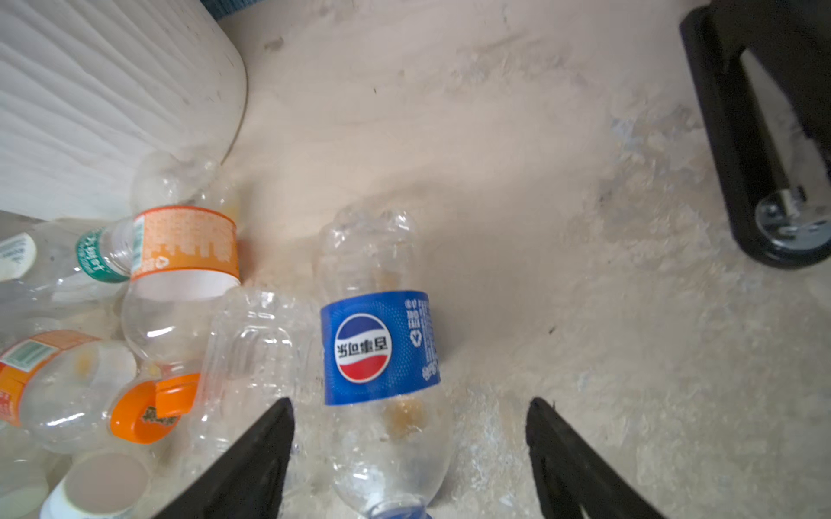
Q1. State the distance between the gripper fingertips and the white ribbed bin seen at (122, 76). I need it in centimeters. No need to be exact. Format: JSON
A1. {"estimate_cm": 25}

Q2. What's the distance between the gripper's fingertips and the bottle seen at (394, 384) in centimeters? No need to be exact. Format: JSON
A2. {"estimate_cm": 3}

